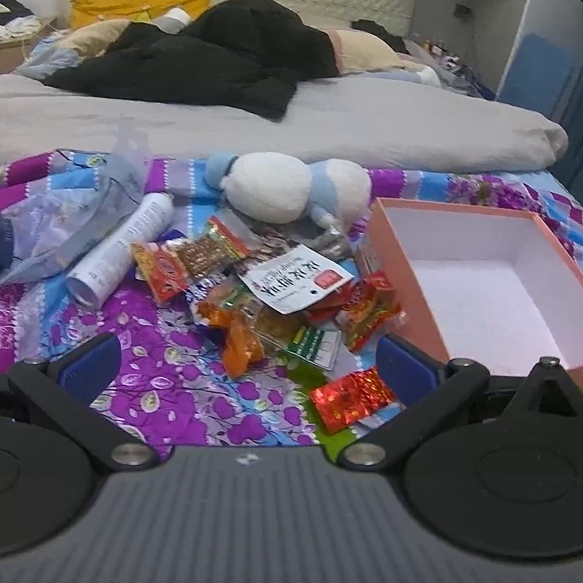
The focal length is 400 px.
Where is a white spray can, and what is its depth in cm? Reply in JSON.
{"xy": [98, 273], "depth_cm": 46.8}
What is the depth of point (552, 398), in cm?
7.0
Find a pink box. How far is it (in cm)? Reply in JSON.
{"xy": [486, 285], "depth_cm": 59.2}
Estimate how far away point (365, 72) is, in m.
1.100
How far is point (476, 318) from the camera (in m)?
0.538
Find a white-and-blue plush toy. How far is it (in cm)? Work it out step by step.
Location: (275, 188)
Endpoints: (283, 223), (291, 156)
Apparent size = sqrt((291 - 283)^2 + (223 - 156)^2) = 67 px
Real size ≈ 10.6 cm
Distance from the camera = focal length * real size / apparent size = 400 * 10.6 / 67 = 63.3 cm
